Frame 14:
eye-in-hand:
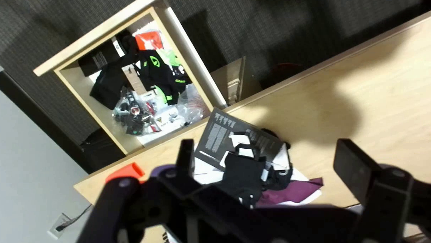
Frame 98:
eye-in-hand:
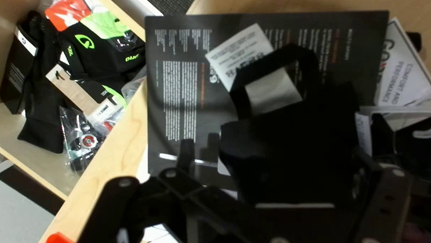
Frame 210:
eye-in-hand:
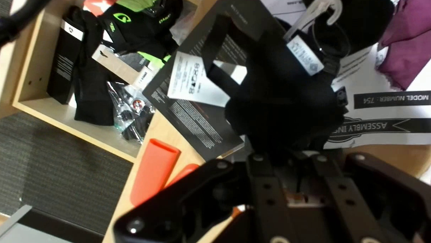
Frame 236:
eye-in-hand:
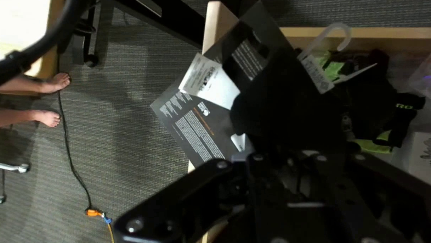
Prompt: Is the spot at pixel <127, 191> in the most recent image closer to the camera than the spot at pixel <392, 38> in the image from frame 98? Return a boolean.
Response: False

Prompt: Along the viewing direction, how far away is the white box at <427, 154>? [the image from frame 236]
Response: 0.30 meters.

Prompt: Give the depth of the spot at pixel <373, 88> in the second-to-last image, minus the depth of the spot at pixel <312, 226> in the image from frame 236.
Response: 0.25 meters.

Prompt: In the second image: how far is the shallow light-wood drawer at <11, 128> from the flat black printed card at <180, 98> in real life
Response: 0.44 meters.

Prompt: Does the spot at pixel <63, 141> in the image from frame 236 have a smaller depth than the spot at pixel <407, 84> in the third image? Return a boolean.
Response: False

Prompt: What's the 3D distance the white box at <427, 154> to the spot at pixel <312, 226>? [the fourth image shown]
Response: 0.31 meters.

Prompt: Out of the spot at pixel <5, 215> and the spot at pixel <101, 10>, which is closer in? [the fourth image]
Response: The spot at pixel <101, 10>.

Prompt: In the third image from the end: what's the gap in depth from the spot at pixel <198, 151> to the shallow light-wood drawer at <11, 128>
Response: 0.27 meters.

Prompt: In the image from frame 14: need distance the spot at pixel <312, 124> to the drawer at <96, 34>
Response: 0.51 meters.

